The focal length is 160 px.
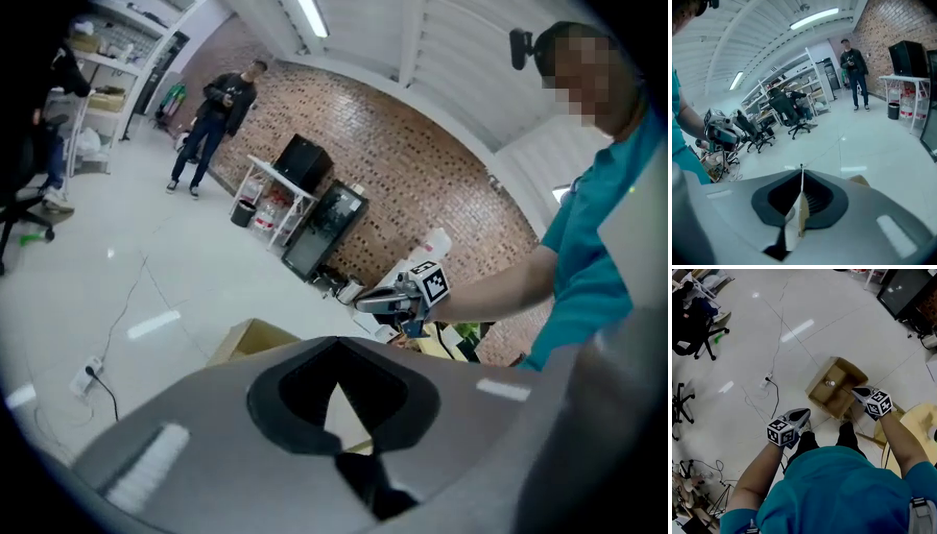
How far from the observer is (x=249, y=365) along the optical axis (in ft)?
0.204

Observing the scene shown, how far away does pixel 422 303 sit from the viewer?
0.279 metres

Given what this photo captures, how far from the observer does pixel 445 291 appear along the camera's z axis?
280mm

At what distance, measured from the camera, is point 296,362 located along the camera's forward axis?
0.069 metres

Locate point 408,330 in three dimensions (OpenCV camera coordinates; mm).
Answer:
(144, 138, 297)

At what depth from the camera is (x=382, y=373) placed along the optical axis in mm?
64

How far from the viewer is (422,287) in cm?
27.3

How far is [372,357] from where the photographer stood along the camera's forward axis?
7.5 cm

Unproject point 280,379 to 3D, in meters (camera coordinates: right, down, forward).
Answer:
(-0.024, 0.049, 0.055)

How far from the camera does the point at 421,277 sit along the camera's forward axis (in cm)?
27.4

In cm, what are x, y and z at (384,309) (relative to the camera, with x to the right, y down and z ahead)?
(9.0, 9.2, 29.7)

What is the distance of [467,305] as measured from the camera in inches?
11.03
